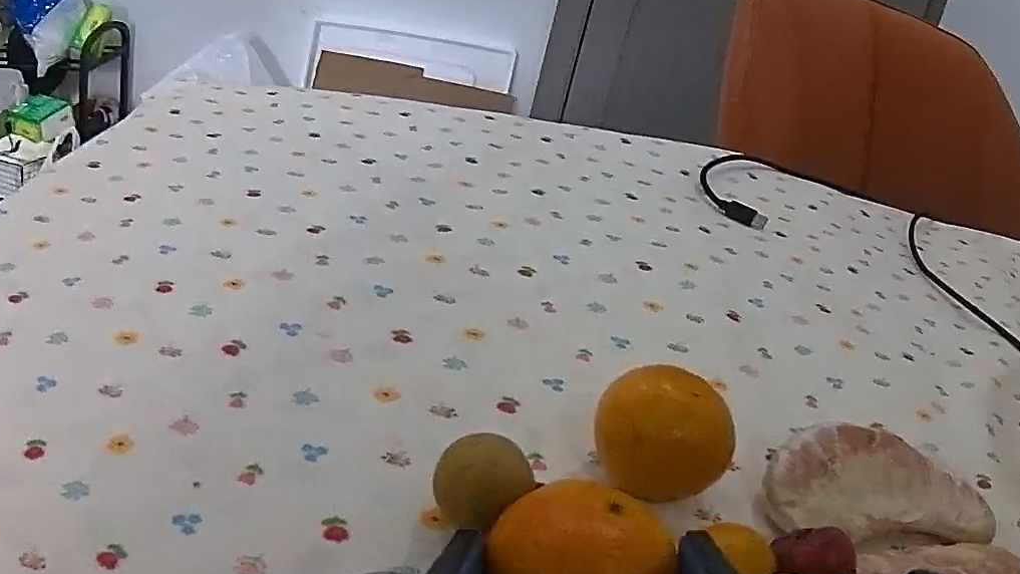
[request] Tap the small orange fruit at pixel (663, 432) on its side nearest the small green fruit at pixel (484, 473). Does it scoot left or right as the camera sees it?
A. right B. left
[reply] A
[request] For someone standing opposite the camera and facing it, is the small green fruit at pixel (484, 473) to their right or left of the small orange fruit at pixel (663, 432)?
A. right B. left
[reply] A
